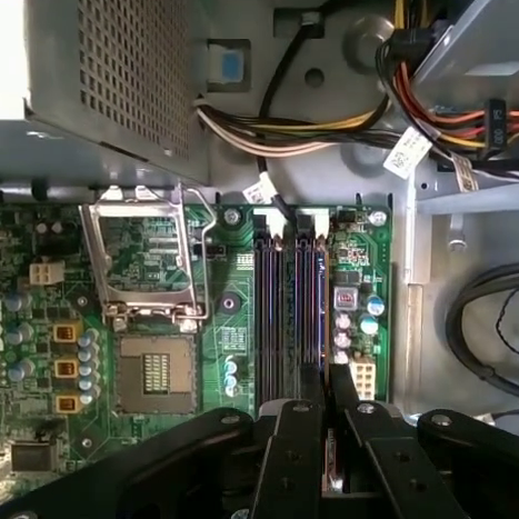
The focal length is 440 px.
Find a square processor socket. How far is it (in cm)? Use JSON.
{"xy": [156, 363], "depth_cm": 22.4}
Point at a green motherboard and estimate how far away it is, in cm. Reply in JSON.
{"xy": [47, 388], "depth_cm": 22.6}
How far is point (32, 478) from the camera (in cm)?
23.1
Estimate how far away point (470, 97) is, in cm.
19.0
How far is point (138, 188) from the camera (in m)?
0.190
